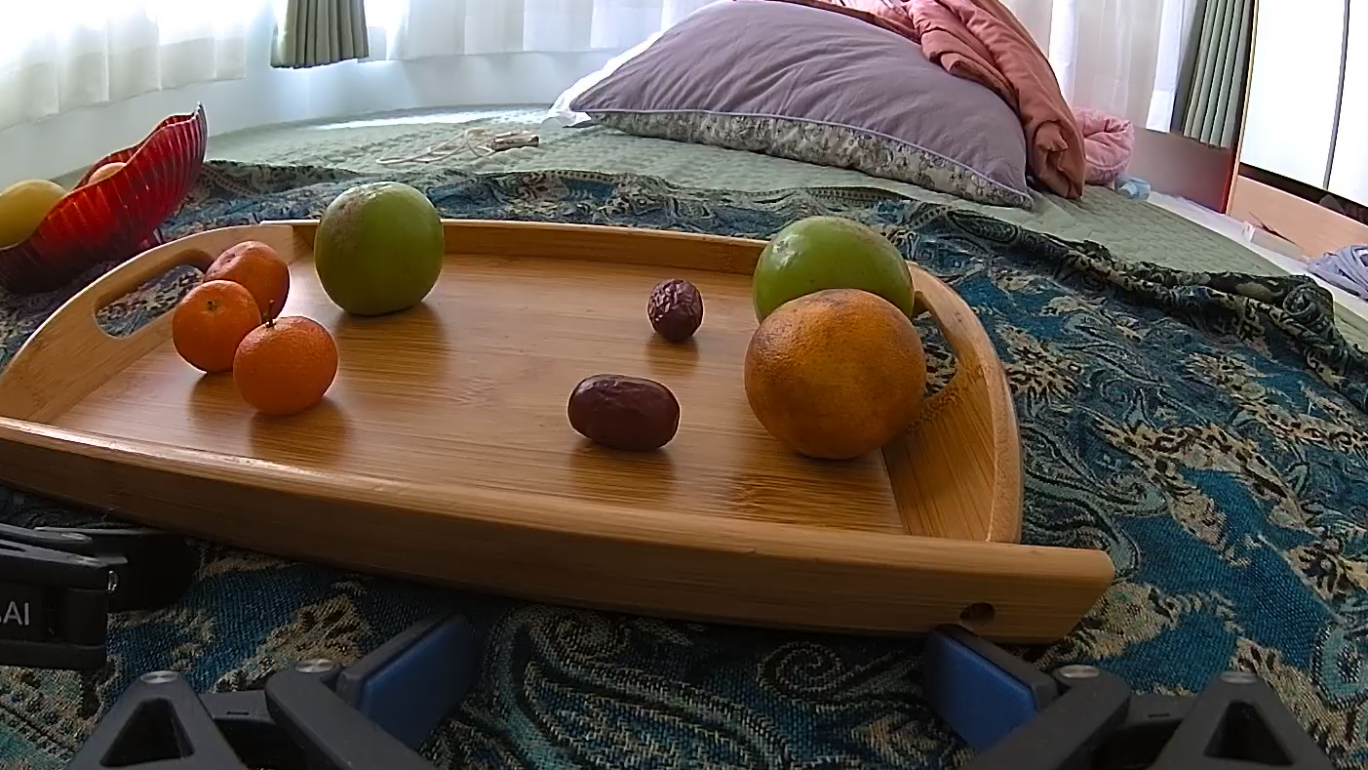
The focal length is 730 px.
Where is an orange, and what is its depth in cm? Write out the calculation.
Position in the image: (837, 362)
Endpoints: (744, 374), (925, 374)
Size in the image = 925 - 744 = 181 px
Actual size ≈ 5.0 cm
Distance from the camera = focal length * actual size / size in the image = 730 * 5.0 / 181 = 20.2 cm
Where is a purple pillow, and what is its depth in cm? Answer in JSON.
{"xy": [788, 80], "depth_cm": 89.9}
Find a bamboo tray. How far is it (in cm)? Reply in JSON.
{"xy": [442, 459], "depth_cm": 19.7}
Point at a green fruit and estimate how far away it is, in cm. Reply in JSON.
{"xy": [376, 239], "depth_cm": 26.3}
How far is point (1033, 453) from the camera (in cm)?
23.6
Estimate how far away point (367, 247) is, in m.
0.262
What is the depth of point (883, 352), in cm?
18.5
